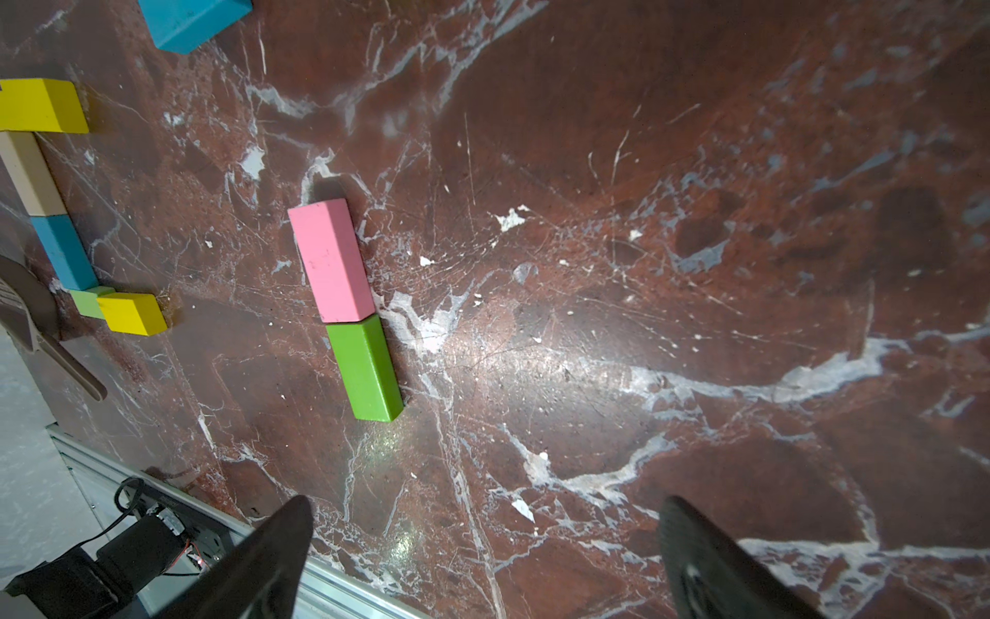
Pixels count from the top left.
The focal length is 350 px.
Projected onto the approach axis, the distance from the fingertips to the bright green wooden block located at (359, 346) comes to 10.4 cm.
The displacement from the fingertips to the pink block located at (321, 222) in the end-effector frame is 8.4 cm left, 4.6 cm up and 11.4 cm forward.
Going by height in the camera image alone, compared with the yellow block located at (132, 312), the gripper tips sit lower.
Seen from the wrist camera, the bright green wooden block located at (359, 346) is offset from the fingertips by 7.2 cm left.
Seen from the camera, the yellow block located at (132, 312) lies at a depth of 28.4 cm.
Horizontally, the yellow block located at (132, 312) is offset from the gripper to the left.
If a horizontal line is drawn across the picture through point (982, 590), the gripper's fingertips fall above it.
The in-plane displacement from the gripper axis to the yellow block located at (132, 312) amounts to 29.0 cm left and 4.0 cm down.
